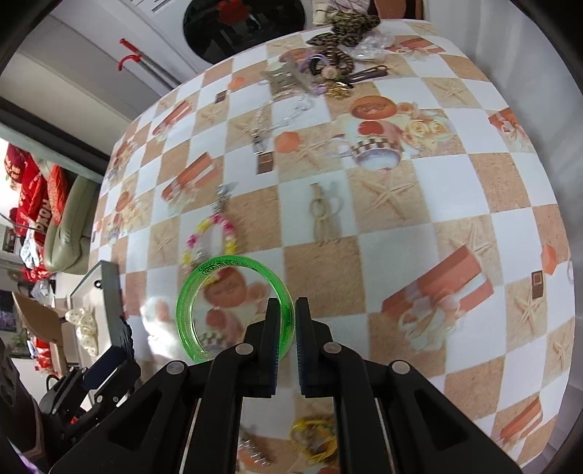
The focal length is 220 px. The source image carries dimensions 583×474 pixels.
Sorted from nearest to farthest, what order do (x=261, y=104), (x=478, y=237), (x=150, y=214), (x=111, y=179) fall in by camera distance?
(x=478, y=237)
(x=261, y=104)
(x=150, y=214)
(x=111, y=179)

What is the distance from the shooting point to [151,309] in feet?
0.81

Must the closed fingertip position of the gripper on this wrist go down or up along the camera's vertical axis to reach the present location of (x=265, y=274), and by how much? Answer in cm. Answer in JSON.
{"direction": "up", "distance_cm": 2.2}

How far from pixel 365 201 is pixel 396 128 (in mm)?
90

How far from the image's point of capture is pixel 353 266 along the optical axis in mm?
174

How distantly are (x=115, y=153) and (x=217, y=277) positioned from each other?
480 mm

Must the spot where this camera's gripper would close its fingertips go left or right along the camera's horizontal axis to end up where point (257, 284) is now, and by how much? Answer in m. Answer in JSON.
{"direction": "left", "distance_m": 0.027}

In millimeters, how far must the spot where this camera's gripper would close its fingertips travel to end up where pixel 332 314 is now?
59

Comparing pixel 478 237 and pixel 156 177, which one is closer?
pixel 478 237

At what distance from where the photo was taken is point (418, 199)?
0.538 ft

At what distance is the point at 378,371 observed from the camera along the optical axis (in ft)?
0.22

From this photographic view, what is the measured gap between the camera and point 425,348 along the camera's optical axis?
0.458ft

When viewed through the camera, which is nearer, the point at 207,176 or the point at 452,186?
the point at 452,186

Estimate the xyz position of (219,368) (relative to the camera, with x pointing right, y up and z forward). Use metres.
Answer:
(-0.021, -0.039, 0.063)

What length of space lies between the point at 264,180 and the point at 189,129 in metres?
0.19

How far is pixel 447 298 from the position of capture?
0.14 meters

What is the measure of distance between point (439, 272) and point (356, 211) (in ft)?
0.29

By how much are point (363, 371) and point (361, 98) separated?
0.847 ft

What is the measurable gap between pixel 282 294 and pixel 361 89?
0.24m

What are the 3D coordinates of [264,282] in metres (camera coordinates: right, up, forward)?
(-0.019, -0.029, 0.199)

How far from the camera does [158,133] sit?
12.87 inches

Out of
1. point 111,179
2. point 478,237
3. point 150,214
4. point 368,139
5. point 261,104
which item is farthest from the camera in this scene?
point 111,179

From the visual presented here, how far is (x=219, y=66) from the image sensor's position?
30.6 centimetres

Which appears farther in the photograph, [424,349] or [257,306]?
[257,306]

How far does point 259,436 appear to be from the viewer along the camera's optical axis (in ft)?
0.55

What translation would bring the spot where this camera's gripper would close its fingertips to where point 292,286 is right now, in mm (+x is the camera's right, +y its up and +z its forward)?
(4, 5, 60)

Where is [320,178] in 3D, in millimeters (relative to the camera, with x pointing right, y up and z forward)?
(32, 65, 199)
